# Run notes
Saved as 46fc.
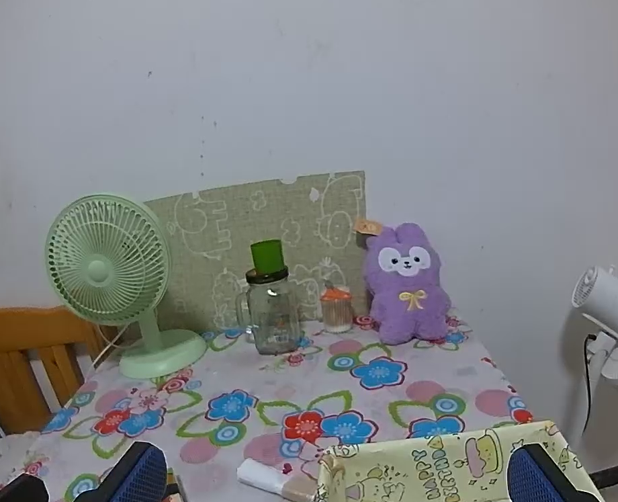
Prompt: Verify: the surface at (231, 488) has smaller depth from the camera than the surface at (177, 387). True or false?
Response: True

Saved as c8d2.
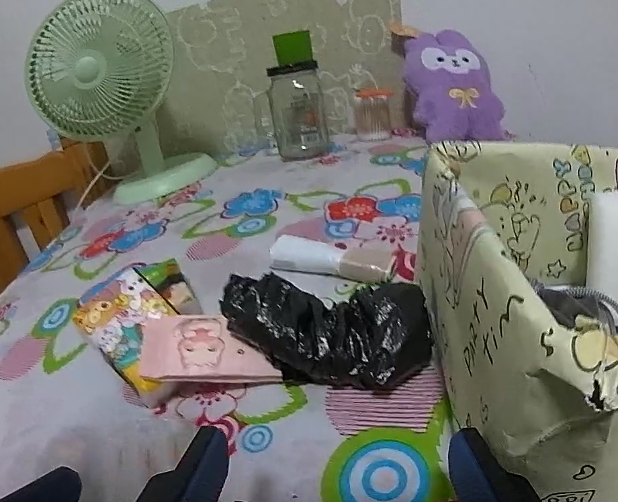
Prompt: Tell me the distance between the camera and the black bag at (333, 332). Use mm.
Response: 197 mm

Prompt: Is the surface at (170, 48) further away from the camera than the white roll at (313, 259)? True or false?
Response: True

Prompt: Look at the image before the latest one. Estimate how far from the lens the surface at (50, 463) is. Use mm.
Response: 441 mm

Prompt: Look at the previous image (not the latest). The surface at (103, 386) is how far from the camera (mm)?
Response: 651 mm

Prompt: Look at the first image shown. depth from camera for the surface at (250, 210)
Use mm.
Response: 798 mm

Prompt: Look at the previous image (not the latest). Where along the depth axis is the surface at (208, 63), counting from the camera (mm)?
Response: 733 mm

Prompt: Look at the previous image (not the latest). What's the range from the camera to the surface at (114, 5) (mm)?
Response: 698 mm

